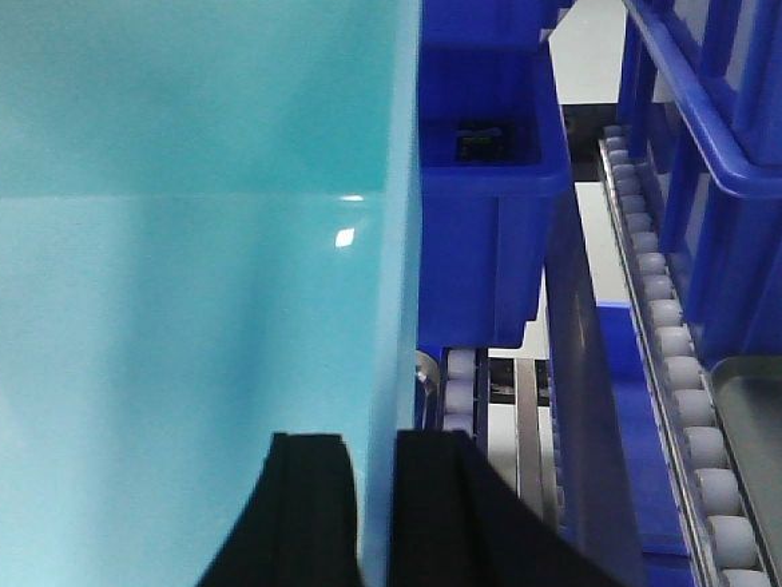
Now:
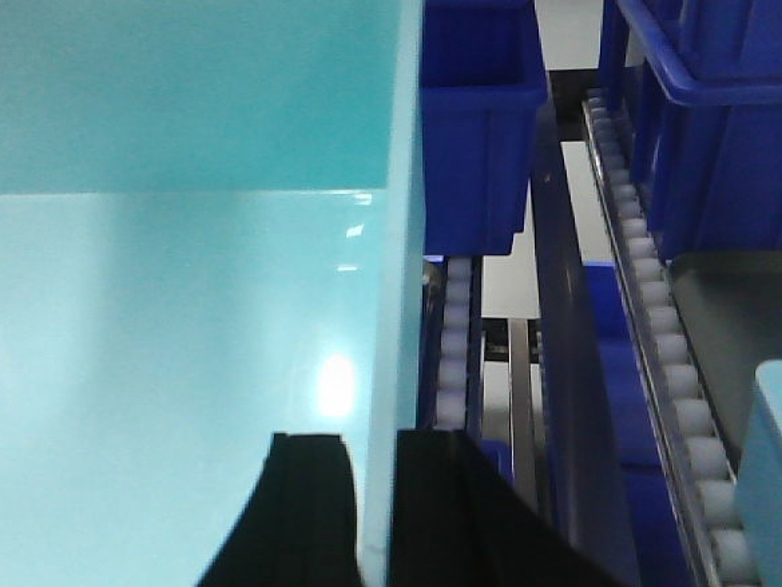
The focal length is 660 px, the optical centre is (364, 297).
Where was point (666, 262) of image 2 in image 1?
[706, 365]
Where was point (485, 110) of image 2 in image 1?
[492, 196]
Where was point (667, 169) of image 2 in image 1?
[710, 256]
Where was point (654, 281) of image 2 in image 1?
[692, 388]
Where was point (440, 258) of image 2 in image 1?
[439, 352]
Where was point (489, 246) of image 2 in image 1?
[497, 338]
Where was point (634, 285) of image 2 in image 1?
[668, 391]
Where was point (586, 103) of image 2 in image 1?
[603, 143]
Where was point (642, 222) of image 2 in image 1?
[674, 305]
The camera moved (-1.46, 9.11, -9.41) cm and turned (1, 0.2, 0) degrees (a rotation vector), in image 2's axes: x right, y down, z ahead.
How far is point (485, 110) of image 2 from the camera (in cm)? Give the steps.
In image 1: (492, 196)
Lens distortion: small
Corrected for the turn = (492, 196) rotated by (-1, -0.2, 0) degrees = (489, 208)
Shift in y = 208 - 110 = 98 px
Pixels from centre = 208 - 297 = -89 px
Depth = (focal length * move down - pixels from centre * move ahead) / shift = (660 * 9.11 - (-89) * (-9.41)) / 98 = (6012.6 - 837.49) / 98 = 5175.11 / 98 = 52.8 cm
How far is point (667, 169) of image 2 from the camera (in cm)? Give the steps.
In image 1: (710, 256)
Lens distortion: small
Corrected for the turn = (710, 256) rotated by (-1, -0.2, 0) degrees = (707, 268)
Shift in y = 268 - 169 = 99 px
Pixels from centre = 268 - 297 = -29 px
Depth = (focal length * move down - pixels from centre * move ahead) / shift = (660 * 9.11 - (-29) * (-9.41)) / 99 = (6012.6 - 272.89) / 99 = 5739.71 / 99 = 58.0 cm
